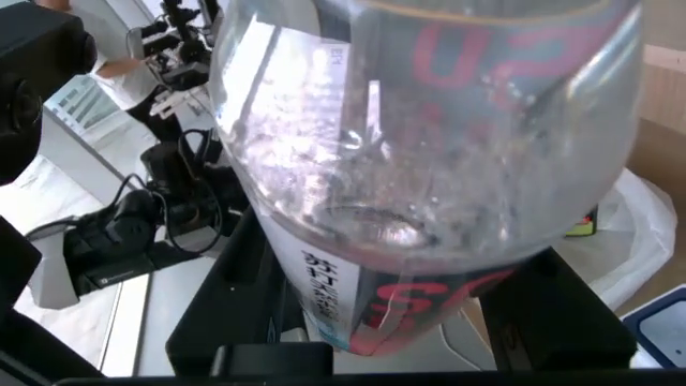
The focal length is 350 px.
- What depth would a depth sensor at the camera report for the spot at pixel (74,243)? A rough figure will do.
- 548 mm
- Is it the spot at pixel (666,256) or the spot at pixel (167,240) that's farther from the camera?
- the spot at pixel (167,240)
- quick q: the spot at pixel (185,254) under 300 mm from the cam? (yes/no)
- no
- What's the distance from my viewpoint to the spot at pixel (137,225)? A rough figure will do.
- 561 mm
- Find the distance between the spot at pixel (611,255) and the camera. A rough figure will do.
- 530 mm
